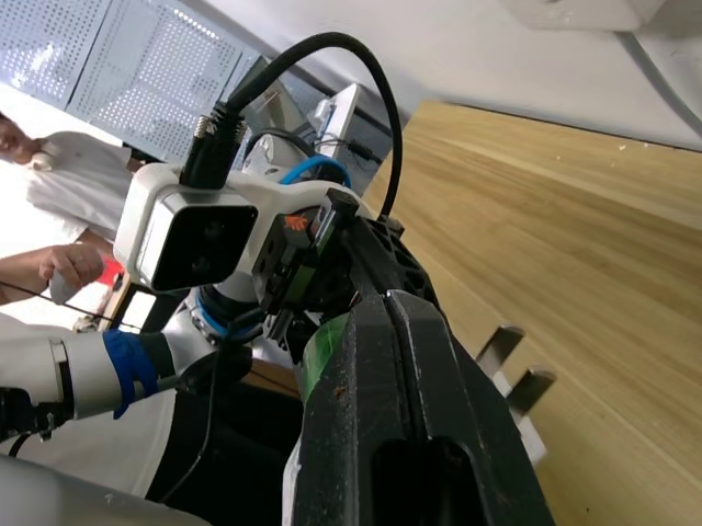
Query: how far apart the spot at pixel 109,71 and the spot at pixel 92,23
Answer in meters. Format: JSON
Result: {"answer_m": 0.127}
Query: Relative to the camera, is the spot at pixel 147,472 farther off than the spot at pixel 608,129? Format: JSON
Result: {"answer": true}
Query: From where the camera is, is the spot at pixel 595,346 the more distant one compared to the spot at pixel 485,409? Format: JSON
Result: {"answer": true}
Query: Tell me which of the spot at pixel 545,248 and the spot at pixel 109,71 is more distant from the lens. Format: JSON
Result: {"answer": "spot at pixel 109,71"}
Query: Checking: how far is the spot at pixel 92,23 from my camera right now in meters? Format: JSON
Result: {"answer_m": 1.160}
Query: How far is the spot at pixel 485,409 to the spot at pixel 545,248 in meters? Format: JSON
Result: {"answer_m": 0.374}
